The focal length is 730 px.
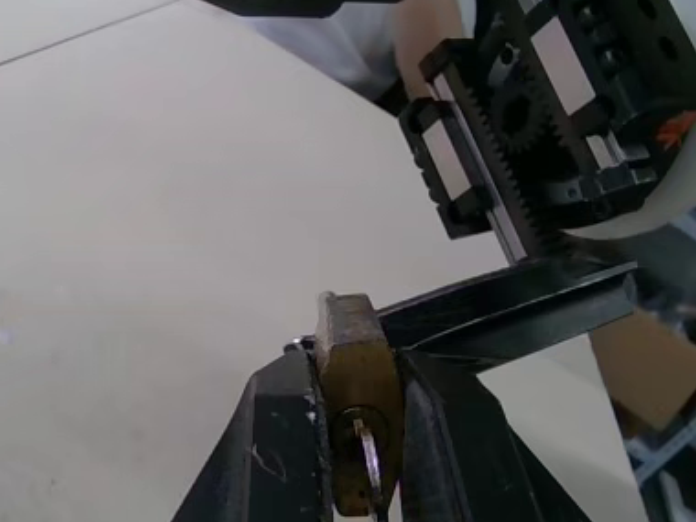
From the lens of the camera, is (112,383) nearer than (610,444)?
Yes

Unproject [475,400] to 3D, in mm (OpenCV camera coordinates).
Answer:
(14, 16, 81)

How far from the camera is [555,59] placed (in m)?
0.139

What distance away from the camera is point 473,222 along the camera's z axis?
0.175 meters

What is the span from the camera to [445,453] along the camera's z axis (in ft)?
0.234

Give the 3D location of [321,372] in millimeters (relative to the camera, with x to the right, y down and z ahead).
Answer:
(-4, 15, 94)

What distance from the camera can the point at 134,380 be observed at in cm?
23.5

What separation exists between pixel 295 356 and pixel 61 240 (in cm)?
20.5

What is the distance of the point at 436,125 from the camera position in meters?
0.172

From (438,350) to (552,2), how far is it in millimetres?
70

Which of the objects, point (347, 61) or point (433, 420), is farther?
point (347, 61)

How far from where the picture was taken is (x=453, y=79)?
0.171m

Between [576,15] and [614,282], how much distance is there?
48 millimetres

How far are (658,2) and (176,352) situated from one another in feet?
0.604

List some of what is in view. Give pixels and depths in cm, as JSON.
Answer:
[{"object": "key", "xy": [374, 464], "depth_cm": 8.7}, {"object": "brass padlock", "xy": [350, 400], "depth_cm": 9.2}]

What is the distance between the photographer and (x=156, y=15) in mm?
534

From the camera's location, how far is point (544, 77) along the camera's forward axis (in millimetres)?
142

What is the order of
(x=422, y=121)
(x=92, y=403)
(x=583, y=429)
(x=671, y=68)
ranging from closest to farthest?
(x=671, y=68) → (x=422, y=121) → (x=92, y=403) → (x=583, y=429)
